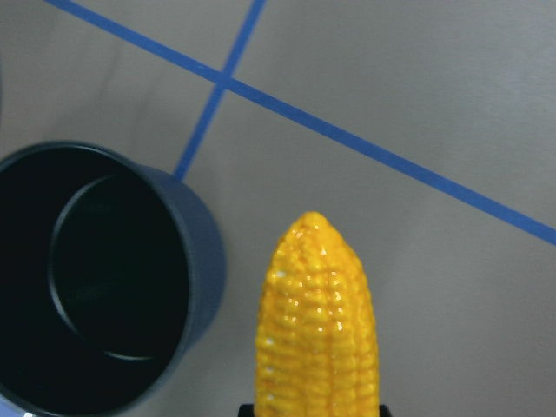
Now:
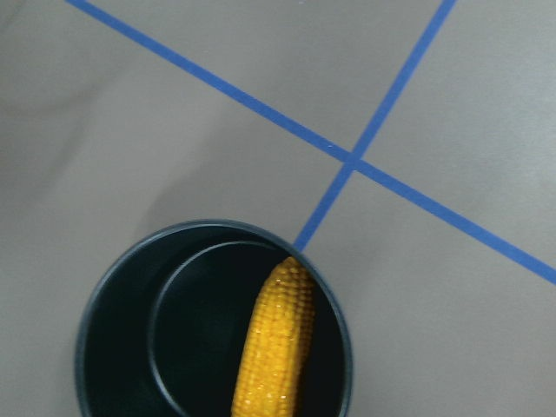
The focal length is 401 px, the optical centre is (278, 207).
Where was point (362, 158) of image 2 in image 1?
[232, 76]
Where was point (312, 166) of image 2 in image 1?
[184, 90]
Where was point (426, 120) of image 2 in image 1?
[294, 29]
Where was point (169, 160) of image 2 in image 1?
[48, 99]
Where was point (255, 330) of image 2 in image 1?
moved
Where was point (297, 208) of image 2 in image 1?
[174, 134]
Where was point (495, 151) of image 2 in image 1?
[363, 54]
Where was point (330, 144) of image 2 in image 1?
[201, 65]
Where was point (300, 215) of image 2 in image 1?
[177, 141]
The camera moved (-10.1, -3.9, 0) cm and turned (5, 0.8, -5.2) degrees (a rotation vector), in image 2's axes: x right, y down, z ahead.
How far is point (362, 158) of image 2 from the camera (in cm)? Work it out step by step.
In image 1: (232, 76)
Lens distortion: small
With the camera's turn undone = (232, 76) rotated by (-5, -0.8, 5.2) degrees = (238, 110)
Parallax in x = 238 - 362 = -124 px
Pixels from centre = 238 - 278 = -40 px
Depth = (focal length * move right - pixels from centre * move ahead) / parallax = (401 * (-10.1) - (-40) * 0) / (-124) = (-4050.1 - 0) / (-124) = -4050.1 / (-124) = 32.7 cm
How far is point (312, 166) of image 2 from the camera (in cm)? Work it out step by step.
In image 1: (184, 90)
Lens distortion: small
With the camera's turn undone = (184, 90) rotated by (-5, -0.8, 5.2) degrees = (189, 119)
Parallax in x = 189 - 312 = -123 px
Pixels from centre = 189 - 278 = -89 px
Depth = (focal length * move right - pixels from centre * move ahead) / parallax = (401 * (-10.1) - (-89) * 0) / (-123) = (-4050.1 - 0) / (-123) = -4050.1 / (-123) = 32.9 cm
